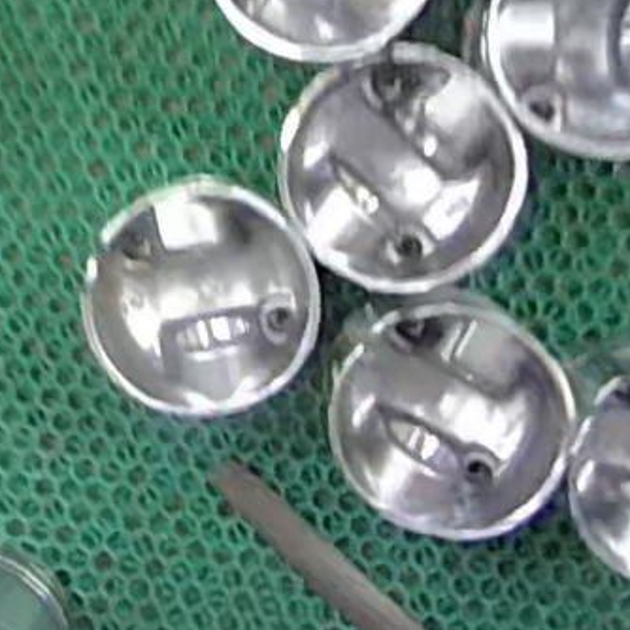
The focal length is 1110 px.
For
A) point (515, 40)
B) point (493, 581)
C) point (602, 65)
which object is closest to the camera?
point (515, 40)

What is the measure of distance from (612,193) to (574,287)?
43 mm

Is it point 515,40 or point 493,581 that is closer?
point 515,40

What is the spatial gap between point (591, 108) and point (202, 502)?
0.764 feet

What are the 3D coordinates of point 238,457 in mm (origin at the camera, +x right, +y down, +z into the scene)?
(-34, 62, 495)

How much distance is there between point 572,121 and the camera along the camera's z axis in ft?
1.433

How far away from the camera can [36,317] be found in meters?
0.484

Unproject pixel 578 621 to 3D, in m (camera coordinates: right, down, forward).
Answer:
(0.111, 0.130, 0.509)

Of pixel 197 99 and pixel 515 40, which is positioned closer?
pixel 515 40

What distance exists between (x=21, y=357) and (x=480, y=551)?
0.712 feet

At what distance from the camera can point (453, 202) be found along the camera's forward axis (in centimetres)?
45.0

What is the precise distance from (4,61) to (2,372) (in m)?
0.138

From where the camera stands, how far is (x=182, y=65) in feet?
1.527

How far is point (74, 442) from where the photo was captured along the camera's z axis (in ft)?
1.615

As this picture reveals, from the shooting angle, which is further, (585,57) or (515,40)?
(585,57)

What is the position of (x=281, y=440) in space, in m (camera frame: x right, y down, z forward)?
(-0.015, 0.054, 0.496)

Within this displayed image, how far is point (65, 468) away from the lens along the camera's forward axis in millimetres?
494

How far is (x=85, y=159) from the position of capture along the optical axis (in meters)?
0.472

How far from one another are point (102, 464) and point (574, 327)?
0.698ft

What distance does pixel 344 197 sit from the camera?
0.419 metres

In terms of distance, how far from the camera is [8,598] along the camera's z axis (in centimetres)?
46.8

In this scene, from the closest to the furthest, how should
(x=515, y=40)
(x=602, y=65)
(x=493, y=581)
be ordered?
1. (x=515, y=40)
2. (x=602, y=65)
3. (x=493, y=581)

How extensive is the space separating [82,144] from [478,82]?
0.174m
